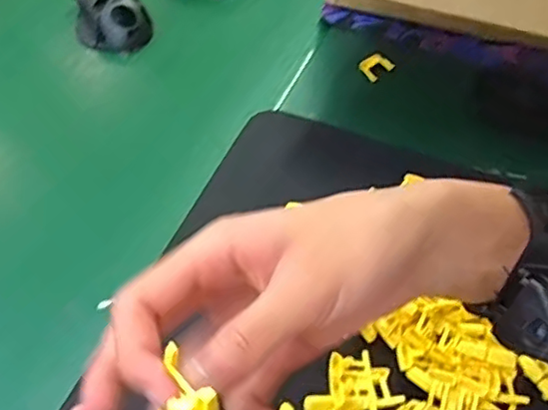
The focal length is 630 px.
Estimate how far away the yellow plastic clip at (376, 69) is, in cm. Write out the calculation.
Endpoints: (364, 75), (389, 59)
Real span ≈ 2.9 cm
Apparent span = √((389 - 364)² + (75 - 59)²) = 30 px
Depth = focal length × real span / apparent span = 630 × 2.9 / 30 = 60.9 cm
